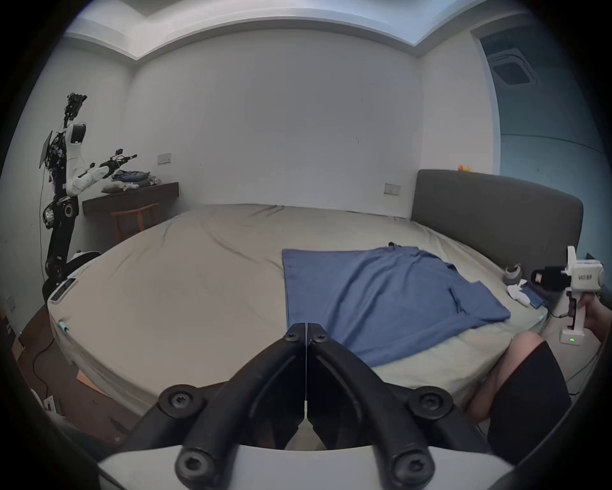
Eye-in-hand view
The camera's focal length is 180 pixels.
(1) depth from camera for the surface at (216, 219)
(Unit: cm) Answer in a sentence.
Solution: I'd say 100.6 centimeters.
(2) Does the surface at (238, 316) lie beyond 63 centimeters of the camera? Write 1 for yes and 0 for no.
Solution: 0
(3) camera to the surface at (272, 245) distance pls
(Unit: cm) Tell me briefly.
Solution: 69.8 centimeters or so.
(4) What's the camera depth reading for the surface at (354, 134)? (Unit: cm) Answer in a sentence.
Solution: Its depth is about 132.0 centimeters.
(5) Q: distance between the surface at (354, 134) and the surface at (430, 211)? (Unit: cm) Answer in a sentence.
Solution: It's about 90.7 centimeters.
(6) Give me the range from the camera to the surface at (430, 211). (Unit: cm) Tell me briefly.
Solution: 126.8 centimeters.
(7) The surface at (349, 323) from the surface at (238, 316), distance? (Unit: cm) Tell me briefly.
Solution: roughly 22.6 centimeters
(8) Estimate how far from the lens the surface at (316, 283) is. (Unit: cm) Tell me briefly.
Solution: Close to 46.8 centimeters.
